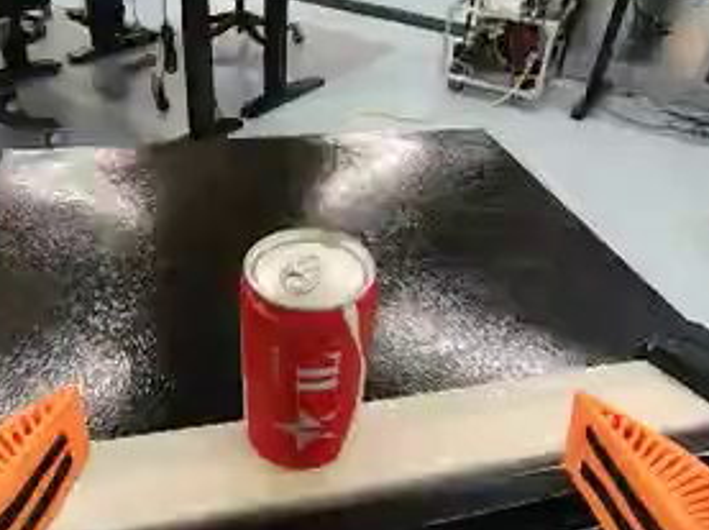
The true width of the red drink can is 5.2 cm.
The red drink can sits 24.5 cm from the camera.
The maximum extent of the red drink can is roughly 11.1 cm.
